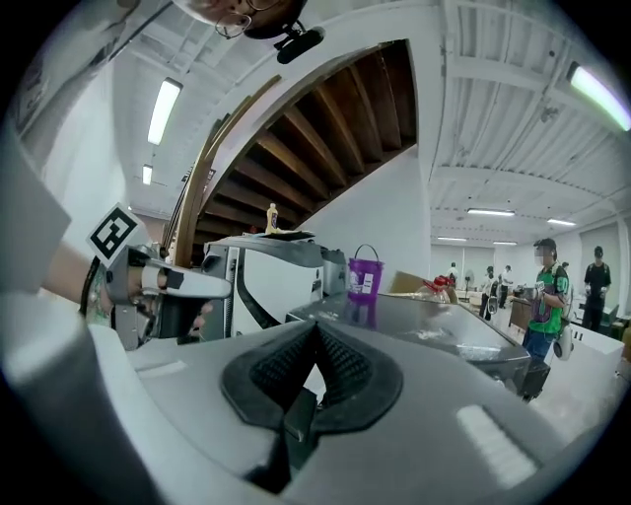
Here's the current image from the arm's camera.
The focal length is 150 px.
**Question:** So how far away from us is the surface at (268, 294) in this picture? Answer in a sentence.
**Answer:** It's about 0.61 m away.

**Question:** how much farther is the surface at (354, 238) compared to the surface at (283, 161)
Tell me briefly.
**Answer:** Close to 0.64 m.

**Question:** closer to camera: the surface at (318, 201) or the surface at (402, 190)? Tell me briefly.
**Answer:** Should be the surface at (402, 190).

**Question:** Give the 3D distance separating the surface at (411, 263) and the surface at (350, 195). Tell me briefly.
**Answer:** ~1.10 m

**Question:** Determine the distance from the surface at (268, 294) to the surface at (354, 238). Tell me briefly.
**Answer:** Looks like 1.38 m.

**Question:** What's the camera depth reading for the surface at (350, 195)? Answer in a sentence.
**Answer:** It's about 1.83 m away.

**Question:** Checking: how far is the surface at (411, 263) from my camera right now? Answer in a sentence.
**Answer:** I'd say 1.49 m.

